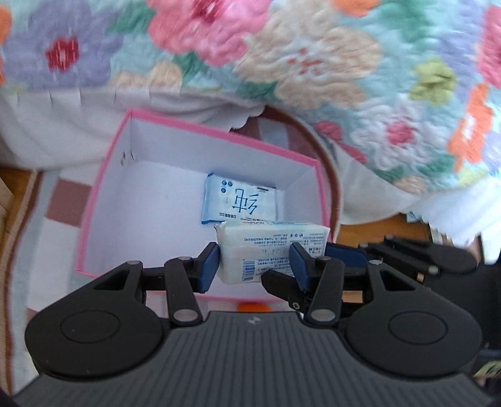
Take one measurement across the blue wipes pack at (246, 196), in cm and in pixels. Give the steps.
Actual span: about 12.3 cm
Endpoints: (203, 199), (276, 195)
Span in the image = sqrt((276 - 203)^2 + (199 - 195)^2) = 73 px
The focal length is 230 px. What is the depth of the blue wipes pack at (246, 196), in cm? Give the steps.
Distance = focal length * actual span / span in the image = 230 * 12.3 / 73 = 38.8 cm
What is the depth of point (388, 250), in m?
0.151
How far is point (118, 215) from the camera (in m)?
0.291
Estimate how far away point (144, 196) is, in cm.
32.1
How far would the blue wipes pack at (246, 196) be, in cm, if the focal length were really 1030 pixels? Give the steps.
Distance = focal length * actual span / span in the image = 1030 * 12.3 / 73 = 173.5 cm
